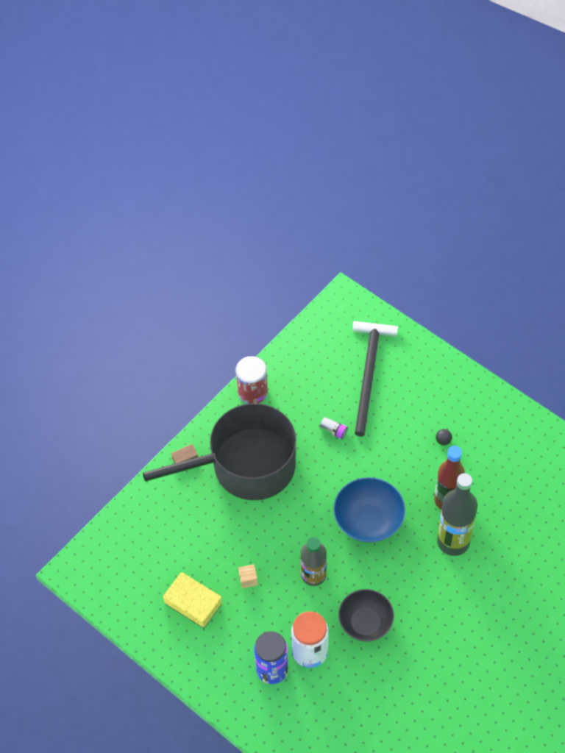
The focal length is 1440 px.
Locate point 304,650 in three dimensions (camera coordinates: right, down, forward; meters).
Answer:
(0.048, 0.582, 3.053)

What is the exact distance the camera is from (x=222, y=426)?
3.382 metres

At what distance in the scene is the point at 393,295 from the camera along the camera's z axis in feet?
15.176

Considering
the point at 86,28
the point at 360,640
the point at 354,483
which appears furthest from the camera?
the point at 86,28

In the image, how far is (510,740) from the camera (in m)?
3.047

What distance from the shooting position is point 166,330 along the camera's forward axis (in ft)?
15.008

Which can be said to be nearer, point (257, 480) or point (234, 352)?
point (257, 480)

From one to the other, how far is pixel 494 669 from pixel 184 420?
1561 mm

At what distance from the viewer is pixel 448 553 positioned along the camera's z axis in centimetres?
327.0

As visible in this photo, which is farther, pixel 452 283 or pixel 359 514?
pixel 452 283

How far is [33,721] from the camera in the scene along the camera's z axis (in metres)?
3.910

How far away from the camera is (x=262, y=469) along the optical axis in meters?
3.399

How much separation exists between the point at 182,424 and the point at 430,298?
90.6 centimetres

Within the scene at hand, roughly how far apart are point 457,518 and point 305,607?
40.3 cm

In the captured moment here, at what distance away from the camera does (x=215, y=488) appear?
11.088 ft

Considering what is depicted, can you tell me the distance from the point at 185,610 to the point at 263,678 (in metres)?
0.233

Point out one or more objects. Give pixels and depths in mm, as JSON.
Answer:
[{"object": "can", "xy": [251, 380], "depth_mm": 3406}, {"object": "bottle", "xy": [448, 475], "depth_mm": 3205}]

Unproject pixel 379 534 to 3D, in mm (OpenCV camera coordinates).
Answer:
(222, 362, 3299)
